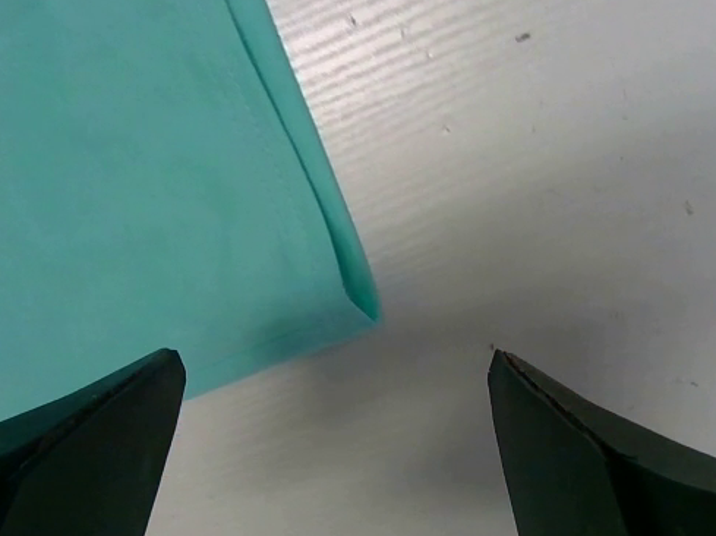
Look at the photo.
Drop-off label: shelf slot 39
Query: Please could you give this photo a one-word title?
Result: Fabric
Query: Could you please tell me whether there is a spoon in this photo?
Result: No, there is no spoon in view.
Query: Estimate the camera's range to the surface at 545,448.
Result: 107 mm.
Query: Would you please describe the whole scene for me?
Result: A teal piece of fabric with a folded edge lies on a pale grey surface, with one corner pointing towards the middle of the view. The surface has a few small dark specks and some faint stripes of light. Two dark gripper fingers reach in from the bottom left and bottom right.
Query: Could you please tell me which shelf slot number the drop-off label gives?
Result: Slot 39
